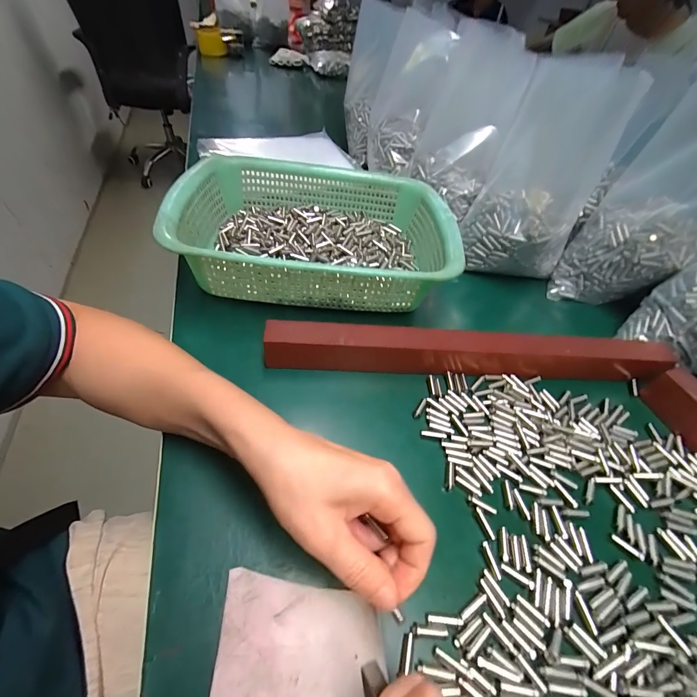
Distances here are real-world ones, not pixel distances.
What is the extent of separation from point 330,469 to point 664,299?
15.85 inches

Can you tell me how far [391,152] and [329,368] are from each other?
417 millimetres

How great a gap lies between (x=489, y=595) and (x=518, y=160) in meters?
0.46

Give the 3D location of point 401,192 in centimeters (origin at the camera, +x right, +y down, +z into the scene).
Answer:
(7.2, -21.1, 44.4)

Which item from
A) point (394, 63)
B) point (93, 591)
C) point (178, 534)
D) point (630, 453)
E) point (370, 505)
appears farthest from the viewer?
point (394, 63)

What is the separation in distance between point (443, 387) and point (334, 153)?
1.725 ft

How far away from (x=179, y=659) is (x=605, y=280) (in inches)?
20.41

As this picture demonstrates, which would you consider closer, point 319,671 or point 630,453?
point 319,671

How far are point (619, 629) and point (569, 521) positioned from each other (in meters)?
0.06

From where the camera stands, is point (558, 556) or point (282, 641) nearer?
point (282, 641)

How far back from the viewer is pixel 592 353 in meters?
0.31

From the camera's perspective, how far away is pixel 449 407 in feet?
0.96

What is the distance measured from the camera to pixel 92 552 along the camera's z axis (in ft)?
1.08

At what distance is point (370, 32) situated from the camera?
52.5 centimetres

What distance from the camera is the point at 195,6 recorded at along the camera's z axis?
67.64 inches

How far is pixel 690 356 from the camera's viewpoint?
334mm

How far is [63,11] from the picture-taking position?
1.22 meters

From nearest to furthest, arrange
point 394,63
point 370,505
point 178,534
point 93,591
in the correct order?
1. point 370,505
2. point 178,534
3. point 93,591
4. point 394,63

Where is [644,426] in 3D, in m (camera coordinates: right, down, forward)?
(0.274, 0.072, 0.303)

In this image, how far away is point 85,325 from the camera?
25.3cm

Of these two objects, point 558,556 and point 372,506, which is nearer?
point 372,506

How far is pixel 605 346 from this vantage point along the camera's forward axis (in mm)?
319

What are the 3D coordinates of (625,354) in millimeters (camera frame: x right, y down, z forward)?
(263, 5, 311)
